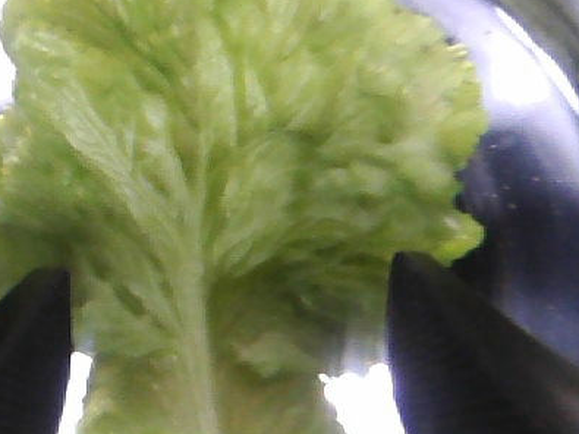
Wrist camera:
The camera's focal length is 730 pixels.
fingertip-to-lettuce lateral offset: right: 2 mm
remaining fingertip advance to the lettuce: 18 mm
Vertical direction from the gripper axis to the lettuce in wrist view: up
